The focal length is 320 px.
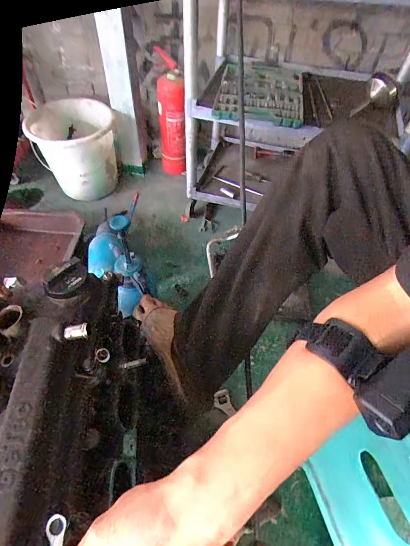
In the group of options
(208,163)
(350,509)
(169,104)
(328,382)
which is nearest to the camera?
(328,382)

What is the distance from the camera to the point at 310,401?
0.795 ft

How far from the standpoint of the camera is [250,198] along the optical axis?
131.5cm

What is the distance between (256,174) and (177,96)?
474 mm

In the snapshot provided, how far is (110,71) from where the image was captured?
1163mm

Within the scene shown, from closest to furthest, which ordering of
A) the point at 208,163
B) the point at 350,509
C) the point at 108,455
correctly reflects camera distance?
the point at 108,455 < the point at 350,509 < the point at 208,163

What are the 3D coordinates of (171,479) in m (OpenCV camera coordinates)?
(-0.025, 0.154, 0.237)

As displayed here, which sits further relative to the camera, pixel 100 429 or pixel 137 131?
pixel 137 131

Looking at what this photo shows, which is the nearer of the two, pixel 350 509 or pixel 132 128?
pixel 350 509

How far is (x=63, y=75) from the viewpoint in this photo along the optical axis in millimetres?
1393

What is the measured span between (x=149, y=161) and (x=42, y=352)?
133.3 cm

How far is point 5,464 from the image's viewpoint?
267 mm

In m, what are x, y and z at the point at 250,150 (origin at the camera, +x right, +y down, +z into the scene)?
(0.216, -0.579, 1.510)

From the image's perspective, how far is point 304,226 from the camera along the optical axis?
0.469 metres

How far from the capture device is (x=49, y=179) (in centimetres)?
141.8

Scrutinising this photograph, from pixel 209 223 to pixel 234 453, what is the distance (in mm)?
1202

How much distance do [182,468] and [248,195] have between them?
3.911ft

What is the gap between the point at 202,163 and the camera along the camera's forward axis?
1.726 m

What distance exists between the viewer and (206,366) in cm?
56.1

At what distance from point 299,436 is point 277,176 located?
1416 millimetres

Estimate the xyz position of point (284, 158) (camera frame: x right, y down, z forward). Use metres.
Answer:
(0.389, -0.561, 1.562)

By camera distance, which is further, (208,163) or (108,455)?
(208,163)

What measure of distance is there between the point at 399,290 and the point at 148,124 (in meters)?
1.482
